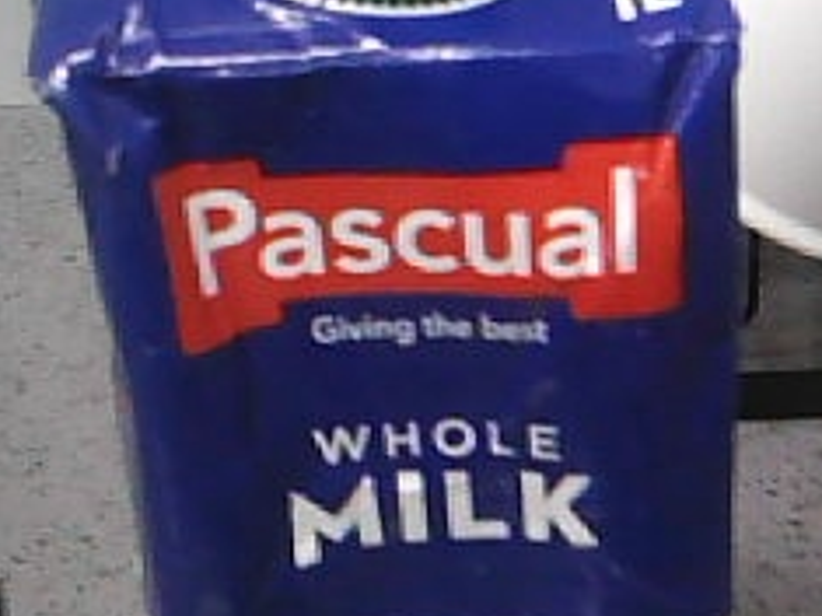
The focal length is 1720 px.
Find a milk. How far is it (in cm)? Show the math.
Position in the image: (417, 243)
Edges: (136, 480), (730, 458)
Apparent span = √((730 − 136)² + (480 − 458)²) = 594 px
True span ≈ 6.7 cm
Depth = focal length × true span ÷ apparent span = 1720 × 6.7 ÷ 594 = 19.4 cm
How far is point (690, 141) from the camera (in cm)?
18.0
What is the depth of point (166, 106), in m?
0.171
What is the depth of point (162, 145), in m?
0.172
